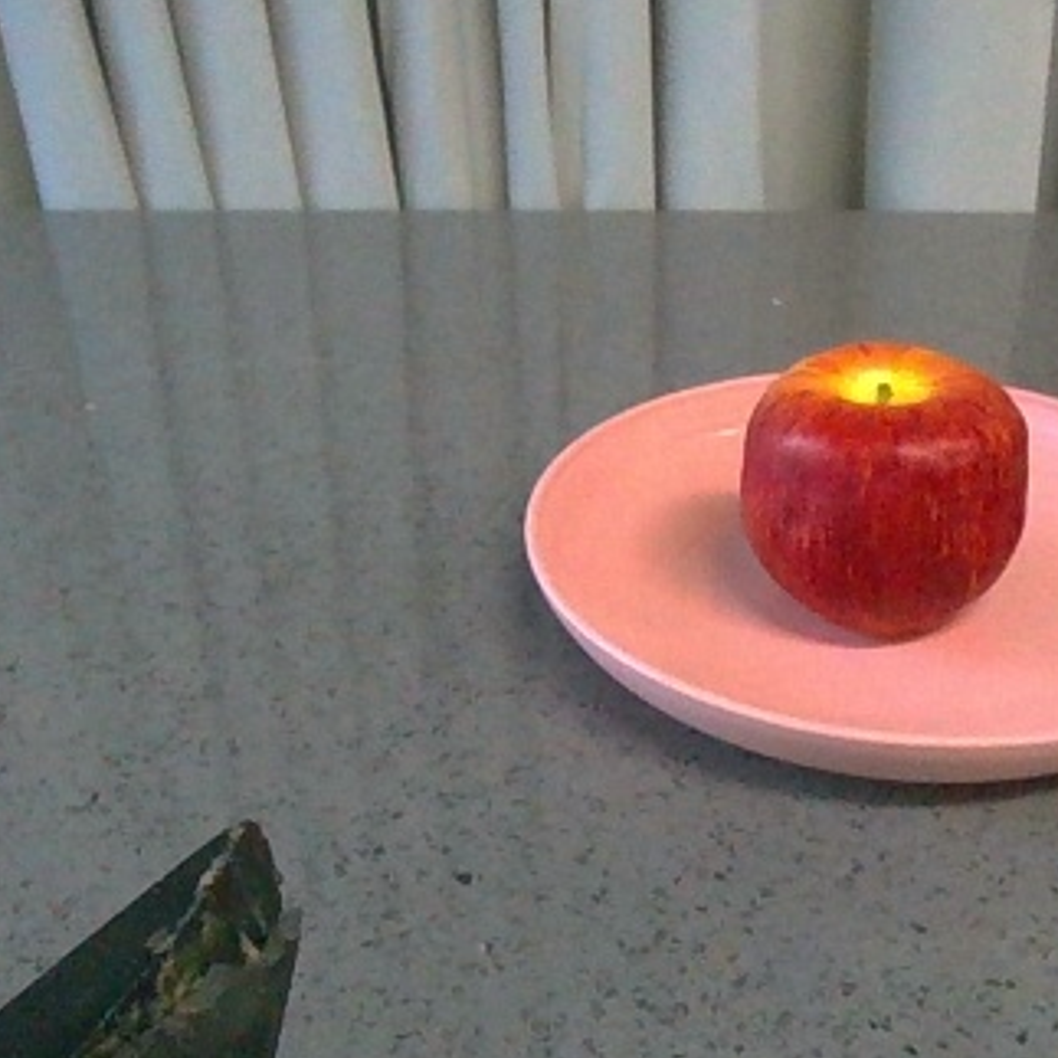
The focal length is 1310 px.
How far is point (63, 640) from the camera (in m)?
0.342
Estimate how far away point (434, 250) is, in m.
0.641
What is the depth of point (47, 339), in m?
0.539
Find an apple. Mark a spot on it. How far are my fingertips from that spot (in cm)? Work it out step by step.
Where the fingertips would meet: pixel (801, 842), depth ≈ 10.2 cm
Apple: pixel (889, 450), depth ≈ 29.7 cm
Forward = object depth - fingertip depth = 29.7 - 10.2 = 19.5 cm
Right of the fingertips ≈ 3.7 cm
Down from the fingertips ≈ -4.8 cm
Distance = √(forward² + right² + down²) = √(19.5² + 3.7² + (-4.8)²) = 20.4 cm
